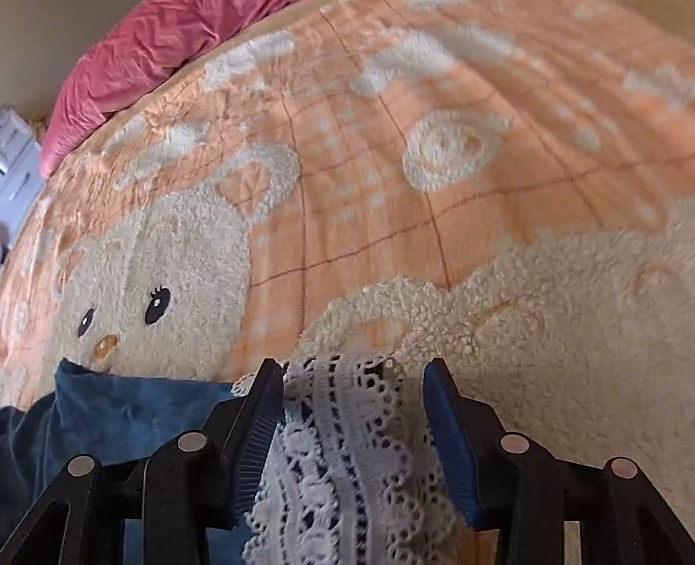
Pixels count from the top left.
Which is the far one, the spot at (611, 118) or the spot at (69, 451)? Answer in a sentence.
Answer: I'd go with the spot at (69, 451).
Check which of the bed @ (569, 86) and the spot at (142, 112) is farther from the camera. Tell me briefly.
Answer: The spot at (142, 112).
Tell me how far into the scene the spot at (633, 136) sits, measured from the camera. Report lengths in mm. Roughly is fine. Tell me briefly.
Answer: Roughly 153 mm.
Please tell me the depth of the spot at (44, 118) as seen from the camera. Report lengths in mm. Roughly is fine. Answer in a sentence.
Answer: It's 1303 mm away.
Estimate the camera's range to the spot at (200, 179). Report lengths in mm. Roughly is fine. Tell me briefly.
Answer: Approximately 326 mm.
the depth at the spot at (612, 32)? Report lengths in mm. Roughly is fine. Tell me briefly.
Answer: 199 mm or so.
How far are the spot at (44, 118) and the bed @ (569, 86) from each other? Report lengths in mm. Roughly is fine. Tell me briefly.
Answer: Close to 2072 mm.
